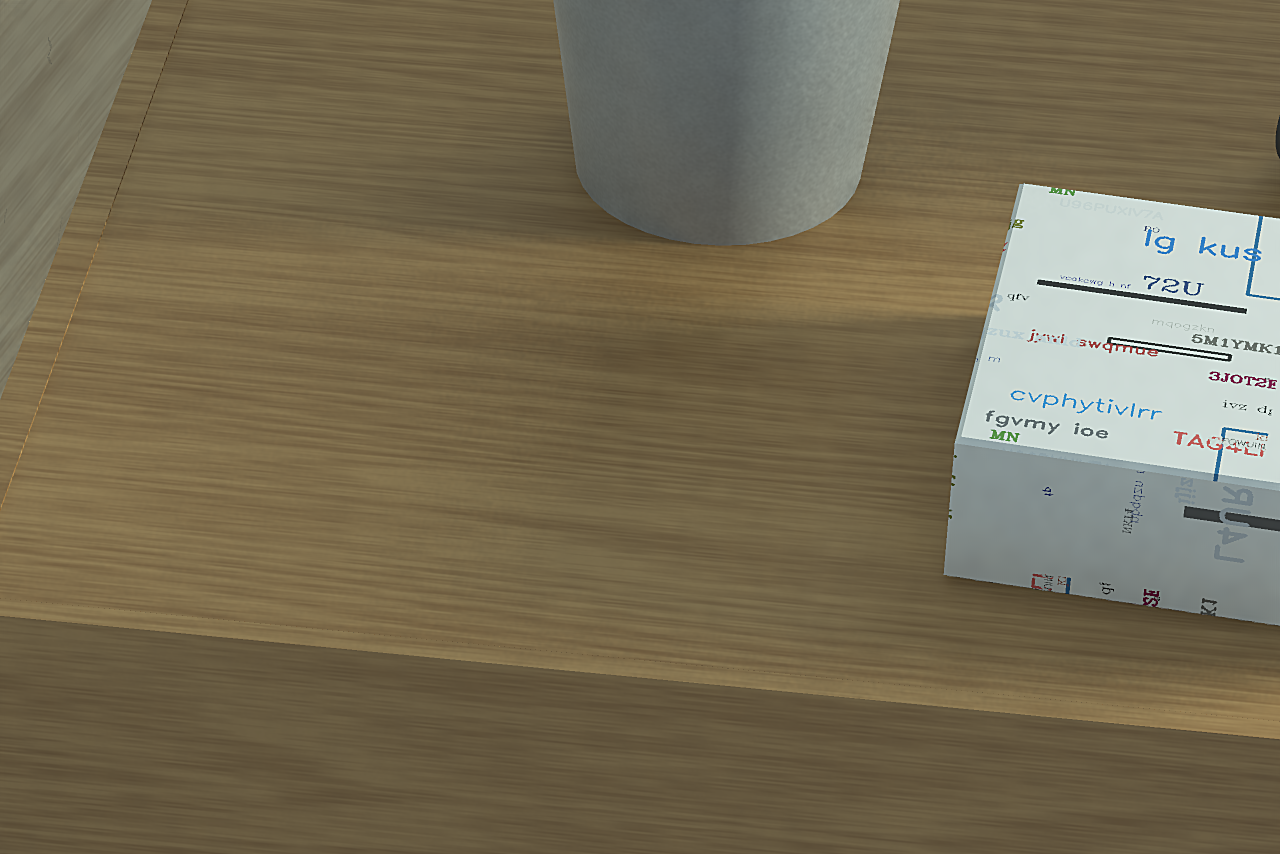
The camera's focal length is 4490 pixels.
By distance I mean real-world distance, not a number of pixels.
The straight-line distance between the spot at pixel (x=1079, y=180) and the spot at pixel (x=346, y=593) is 16.5 cm.
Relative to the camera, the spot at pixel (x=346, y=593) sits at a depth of 68.3 cm.
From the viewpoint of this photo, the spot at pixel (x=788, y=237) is 75.9 cm away.
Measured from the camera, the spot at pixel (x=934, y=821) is 68.0 cm away.
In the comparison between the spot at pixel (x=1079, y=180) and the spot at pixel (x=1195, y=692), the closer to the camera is the spot at pixel (x=1195, y=692).
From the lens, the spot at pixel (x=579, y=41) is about 74.2 cm away.
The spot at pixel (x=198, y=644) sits 67.6 cm from the camera.
